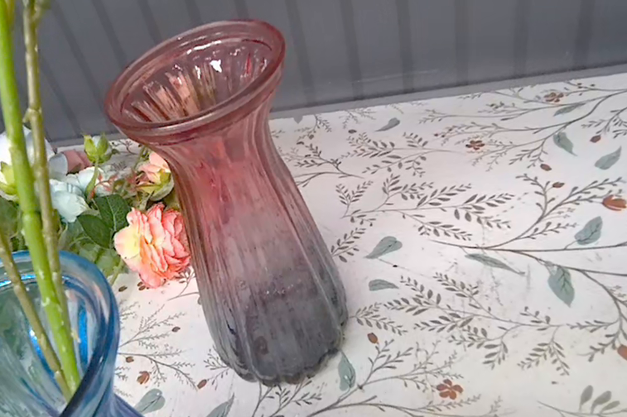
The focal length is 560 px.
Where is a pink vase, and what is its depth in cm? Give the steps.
Location: (241, 215)
Endpoints: (184, 32), (269, 384)
Span in pixels = √((269 - 184)² + (384 - 32)²) = 362 px
Real span ≈ 22.2 cm
Depth = focal length · real span / span in pixels = 560 · 22.2 / 362 = 34.3 cm
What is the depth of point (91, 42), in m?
0.694
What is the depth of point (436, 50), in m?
0.600
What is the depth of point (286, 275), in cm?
34.3
